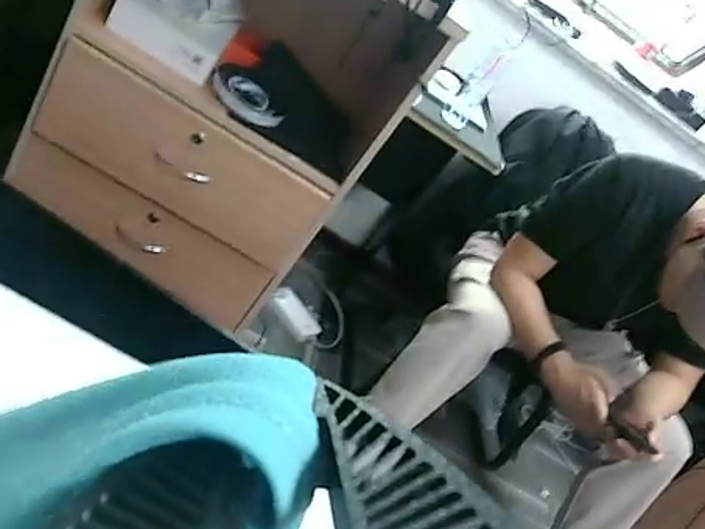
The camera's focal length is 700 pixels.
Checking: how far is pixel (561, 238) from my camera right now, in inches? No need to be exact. Somewhere near 53in.
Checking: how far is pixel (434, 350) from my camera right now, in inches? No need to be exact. Somewhere near 53in.
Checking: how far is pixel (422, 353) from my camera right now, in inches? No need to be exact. Somewhere near 53in.
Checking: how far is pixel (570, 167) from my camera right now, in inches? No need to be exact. Somewhere near 65in.
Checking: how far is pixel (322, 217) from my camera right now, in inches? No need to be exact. Somewhere near 46in.
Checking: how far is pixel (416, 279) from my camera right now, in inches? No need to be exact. Somewhere near 75in.
